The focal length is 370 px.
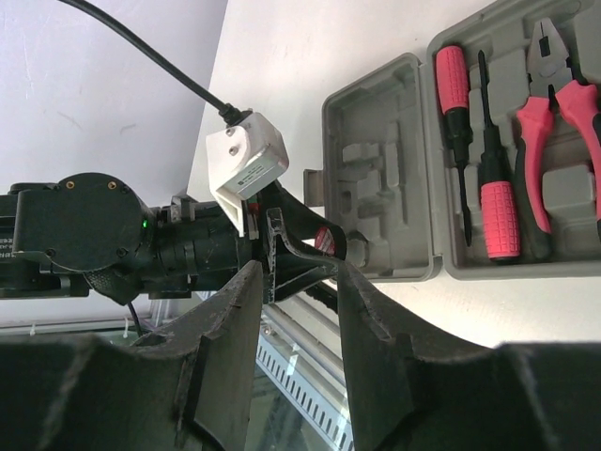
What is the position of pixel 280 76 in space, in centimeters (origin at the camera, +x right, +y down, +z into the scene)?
(-3.3, -21.0, 51.6)

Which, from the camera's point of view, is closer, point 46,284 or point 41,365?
point 41,365

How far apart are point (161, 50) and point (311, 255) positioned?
61.8 cm

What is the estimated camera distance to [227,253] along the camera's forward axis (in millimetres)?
273

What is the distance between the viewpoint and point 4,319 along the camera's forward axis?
2.241ft

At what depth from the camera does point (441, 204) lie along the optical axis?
285 millimetres

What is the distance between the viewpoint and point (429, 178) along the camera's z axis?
29.7 cm

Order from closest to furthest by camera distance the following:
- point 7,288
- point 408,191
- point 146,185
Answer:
point 7,288 < point 408,191 < point 146,185

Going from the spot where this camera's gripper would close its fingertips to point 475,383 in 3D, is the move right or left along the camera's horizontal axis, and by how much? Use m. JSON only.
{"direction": "right", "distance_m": 0.020}

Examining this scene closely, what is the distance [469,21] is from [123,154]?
2.124ft

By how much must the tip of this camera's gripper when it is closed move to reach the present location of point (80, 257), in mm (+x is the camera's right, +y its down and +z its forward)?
(-119, 1, 47)

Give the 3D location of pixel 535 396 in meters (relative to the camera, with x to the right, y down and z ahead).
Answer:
(0.020, 0.015, 0.032)

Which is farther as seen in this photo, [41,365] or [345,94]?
[345,94]

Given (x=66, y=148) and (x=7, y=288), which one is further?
(x=66, y=148)

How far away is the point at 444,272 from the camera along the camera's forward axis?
0.983ft

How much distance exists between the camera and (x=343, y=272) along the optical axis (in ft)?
0.432

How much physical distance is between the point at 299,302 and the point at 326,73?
0.905 ft

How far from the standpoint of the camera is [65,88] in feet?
2.067

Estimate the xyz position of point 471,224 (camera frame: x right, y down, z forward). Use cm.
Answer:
(12.6, -0.1, 27.4)

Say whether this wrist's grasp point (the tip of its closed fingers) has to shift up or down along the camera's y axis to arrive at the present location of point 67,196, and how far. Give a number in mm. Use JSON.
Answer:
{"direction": "up", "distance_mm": 33}

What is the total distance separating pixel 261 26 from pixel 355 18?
0.713 ft

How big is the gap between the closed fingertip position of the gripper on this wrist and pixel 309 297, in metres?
0.284

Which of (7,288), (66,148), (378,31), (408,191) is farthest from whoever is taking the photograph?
(66,148)

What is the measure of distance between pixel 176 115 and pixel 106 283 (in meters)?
0.583

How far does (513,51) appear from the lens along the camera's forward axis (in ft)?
0.864

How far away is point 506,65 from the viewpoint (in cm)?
26.2

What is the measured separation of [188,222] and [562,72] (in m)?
0.274
